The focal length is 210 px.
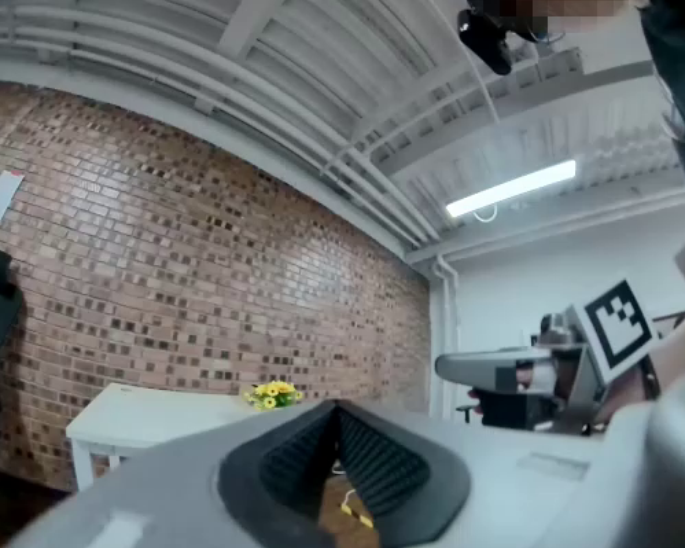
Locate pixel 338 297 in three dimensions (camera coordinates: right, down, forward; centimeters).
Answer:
(-3.2, 19.2, 169.9)

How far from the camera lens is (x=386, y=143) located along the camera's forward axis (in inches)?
70.99

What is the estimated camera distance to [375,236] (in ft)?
7.639

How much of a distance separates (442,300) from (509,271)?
1036mm

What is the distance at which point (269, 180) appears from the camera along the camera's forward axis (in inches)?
58.35

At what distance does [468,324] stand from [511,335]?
0.549m

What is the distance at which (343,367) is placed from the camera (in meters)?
1.556

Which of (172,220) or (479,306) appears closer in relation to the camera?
(172,220)

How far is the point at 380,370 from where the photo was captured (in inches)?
73.76

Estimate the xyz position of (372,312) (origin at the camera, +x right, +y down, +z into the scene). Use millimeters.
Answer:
(297, 371, 1982)

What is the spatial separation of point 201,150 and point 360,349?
1967mm

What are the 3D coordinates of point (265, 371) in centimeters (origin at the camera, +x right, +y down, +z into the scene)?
(-46.3, 58.5, 111.0)

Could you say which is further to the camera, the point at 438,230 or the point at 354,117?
the point at 438,230

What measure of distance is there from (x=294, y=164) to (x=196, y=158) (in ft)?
2.699

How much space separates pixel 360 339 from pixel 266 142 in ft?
6.170

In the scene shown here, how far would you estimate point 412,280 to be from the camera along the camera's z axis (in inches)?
108.88

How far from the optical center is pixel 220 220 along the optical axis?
44.99 inches

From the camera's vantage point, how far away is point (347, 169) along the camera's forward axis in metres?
1.616

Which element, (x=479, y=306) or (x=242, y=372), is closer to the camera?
(x=242, y=372)

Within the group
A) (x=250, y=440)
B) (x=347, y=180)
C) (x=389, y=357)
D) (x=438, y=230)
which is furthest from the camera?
(x=438, y=230)

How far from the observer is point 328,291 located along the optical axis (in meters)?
1.637

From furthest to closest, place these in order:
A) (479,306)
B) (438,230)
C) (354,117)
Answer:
(438,230), (479,306), (354,117)

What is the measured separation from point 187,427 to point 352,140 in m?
1.915
